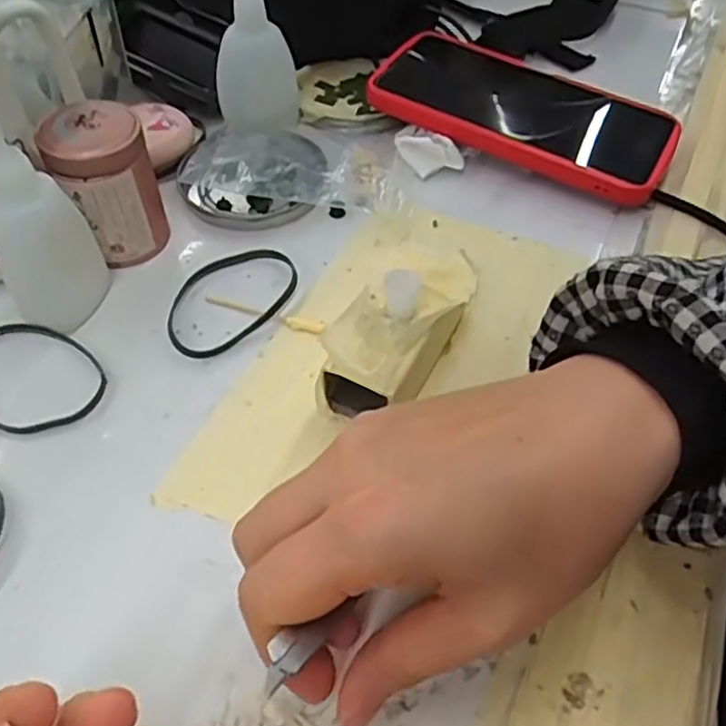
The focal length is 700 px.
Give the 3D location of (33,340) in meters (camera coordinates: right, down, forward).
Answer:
(-0.146, -0.010, 0.312)

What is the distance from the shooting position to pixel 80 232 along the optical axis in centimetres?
31.0

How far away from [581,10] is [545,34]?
0.050 m

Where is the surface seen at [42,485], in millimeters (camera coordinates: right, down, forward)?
(-121, 46, 268)

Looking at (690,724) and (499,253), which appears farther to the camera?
(499,253)

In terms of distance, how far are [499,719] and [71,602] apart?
146 millimetres

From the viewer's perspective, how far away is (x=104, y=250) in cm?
33.4

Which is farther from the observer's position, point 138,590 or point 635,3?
point 635,3

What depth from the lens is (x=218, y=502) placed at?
265 millimetres

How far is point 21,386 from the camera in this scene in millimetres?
297

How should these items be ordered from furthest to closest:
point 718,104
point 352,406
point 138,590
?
point 718,104
point 352,406
point 138,590

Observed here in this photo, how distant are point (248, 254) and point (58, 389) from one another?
10.9cm

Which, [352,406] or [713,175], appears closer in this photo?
[352,406]

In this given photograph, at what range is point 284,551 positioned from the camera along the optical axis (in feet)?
0.623

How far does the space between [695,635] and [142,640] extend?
0.601 feet

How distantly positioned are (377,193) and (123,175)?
0.125m

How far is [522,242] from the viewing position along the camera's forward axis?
353mm

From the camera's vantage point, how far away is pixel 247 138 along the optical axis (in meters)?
0.401

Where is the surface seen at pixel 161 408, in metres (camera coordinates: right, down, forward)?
(-0.083, 0.019, 0.293)

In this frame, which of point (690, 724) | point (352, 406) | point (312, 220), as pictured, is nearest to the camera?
point (690, 724)

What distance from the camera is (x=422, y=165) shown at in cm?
38.7

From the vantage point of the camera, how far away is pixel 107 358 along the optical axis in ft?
1.008

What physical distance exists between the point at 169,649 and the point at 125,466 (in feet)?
0.239
